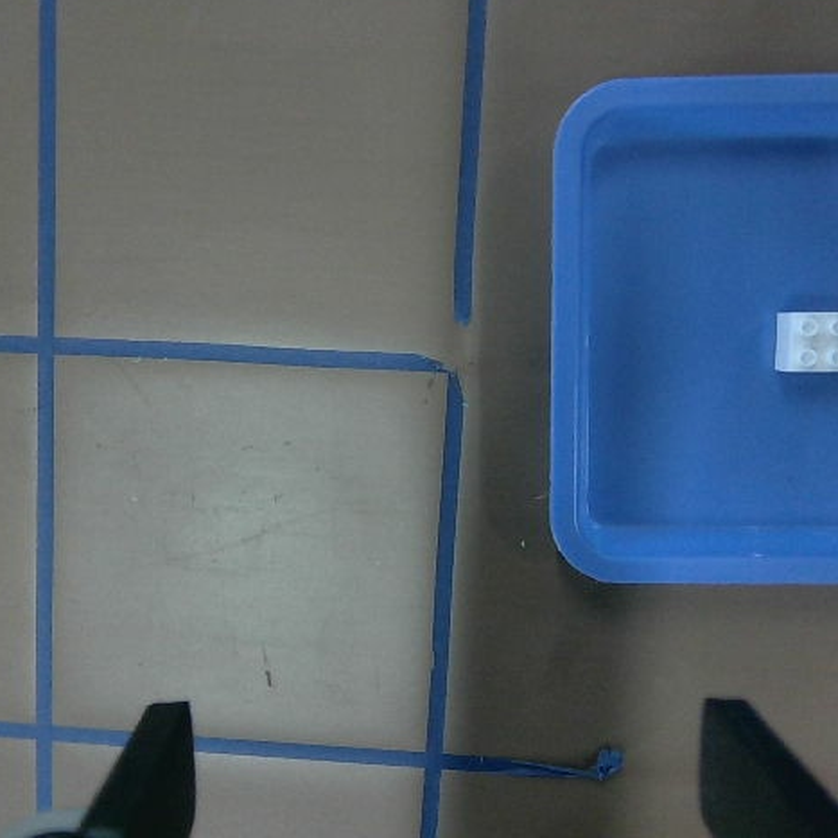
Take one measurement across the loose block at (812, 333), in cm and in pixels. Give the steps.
Actual size ≈ 3.1 cm
Opposite edges: (812, 313), (812, 372)
Size in the image = 372 − 313 = 59 px
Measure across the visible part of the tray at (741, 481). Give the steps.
Actual size ≈ 26.5 cm
Opposite edges: (752, 76), (752, 584)
Size in the image = 584 − 76 = 508 px
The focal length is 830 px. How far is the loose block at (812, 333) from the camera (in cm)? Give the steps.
Distance = focal length × actual size ÷ size in the image = 830 × 3.1 ÷ 59 = 43.6 cm
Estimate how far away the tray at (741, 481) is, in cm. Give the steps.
Distance = focal length × actual size ÷ size in the image = 830 × 26.5 ÷ 508 = 43.3 cm
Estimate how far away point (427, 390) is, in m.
0.481
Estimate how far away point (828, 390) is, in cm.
46.7
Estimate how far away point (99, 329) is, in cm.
48.8
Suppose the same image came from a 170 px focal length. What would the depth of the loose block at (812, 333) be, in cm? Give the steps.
Distance = focal length × actual size ÷ size in the image = 170 × 3.1 ÷ 59 = 8.9 cm
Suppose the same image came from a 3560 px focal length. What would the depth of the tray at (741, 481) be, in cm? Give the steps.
Distance = focal length × actual size ÷ size in the image = 3560 × 26.5 ÷ 508 = 185.7 cm
